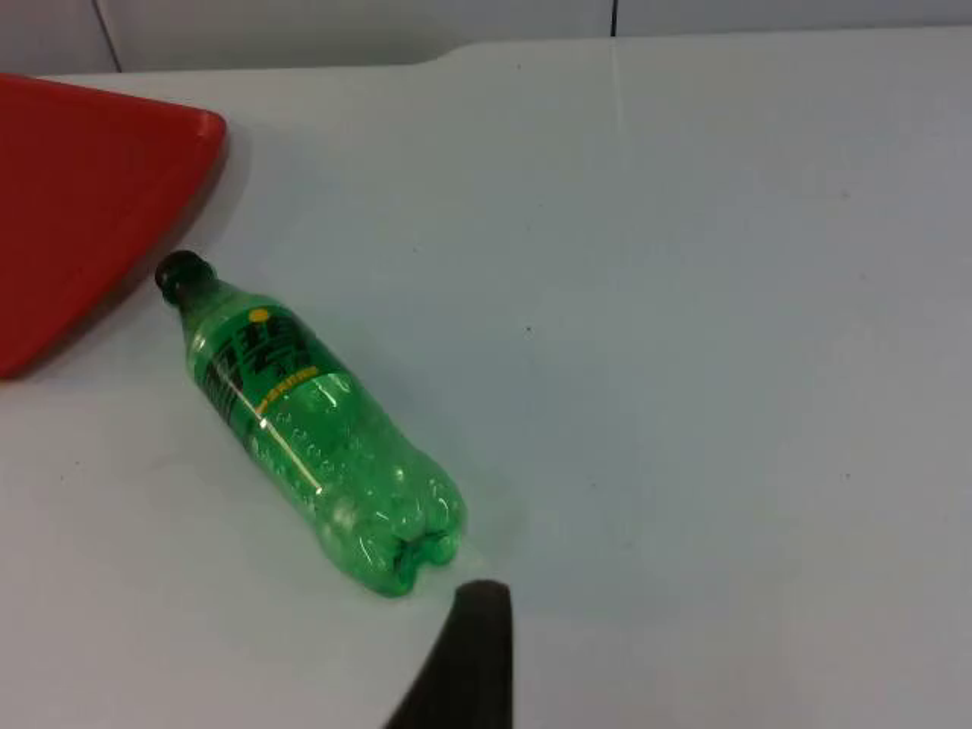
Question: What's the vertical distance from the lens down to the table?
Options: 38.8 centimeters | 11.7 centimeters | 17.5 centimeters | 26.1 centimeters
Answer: 38.8 centimeters

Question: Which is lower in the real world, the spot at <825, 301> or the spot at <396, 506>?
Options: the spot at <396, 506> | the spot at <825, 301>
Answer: the spot at <825, 301>

